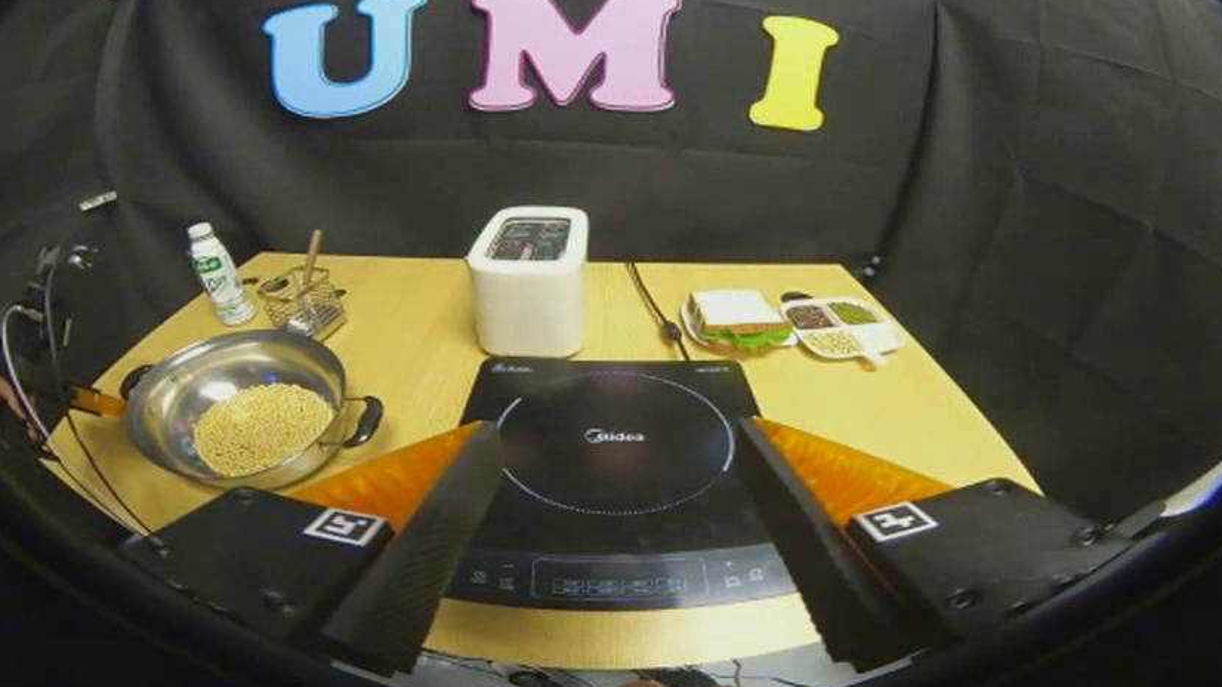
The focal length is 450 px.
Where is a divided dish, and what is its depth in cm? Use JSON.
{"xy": [844, 327], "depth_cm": 55.4}
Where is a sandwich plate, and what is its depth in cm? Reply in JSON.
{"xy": [734, 319], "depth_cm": 51.3}
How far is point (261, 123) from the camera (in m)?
0.64
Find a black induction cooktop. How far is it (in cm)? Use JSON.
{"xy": [614, 447], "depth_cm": 33.6}
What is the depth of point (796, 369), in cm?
48.4
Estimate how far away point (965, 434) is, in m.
0.34
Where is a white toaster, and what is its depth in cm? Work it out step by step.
Position in the image: (527, 280)
Endpoints: (472, 282), (586, 282)
Size in pixels = 586 - 472 = 114 px
Actual size ~ 11.7 cm
Distance from the camera = focal length * actual size / size in pixels = 450 * 11.7 / 114 = 46.2 cm
